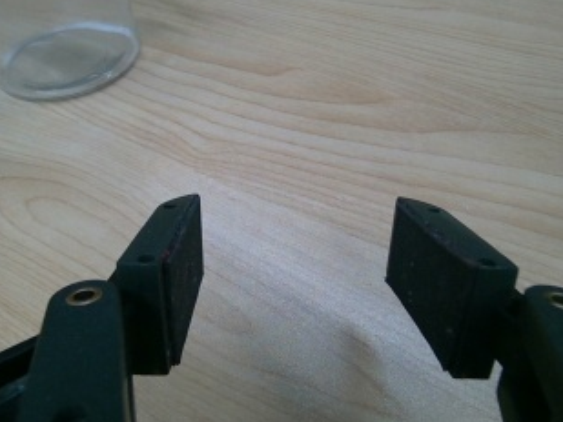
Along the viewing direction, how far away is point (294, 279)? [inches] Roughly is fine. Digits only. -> 5
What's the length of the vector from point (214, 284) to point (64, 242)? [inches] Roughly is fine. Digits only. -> 2
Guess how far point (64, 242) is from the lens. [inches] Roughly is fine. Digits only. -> 5
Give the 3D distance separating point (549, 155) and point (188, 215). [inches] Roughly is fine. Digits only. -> 6
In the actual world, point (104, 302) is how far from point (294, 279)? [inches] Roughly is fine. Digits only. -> 3
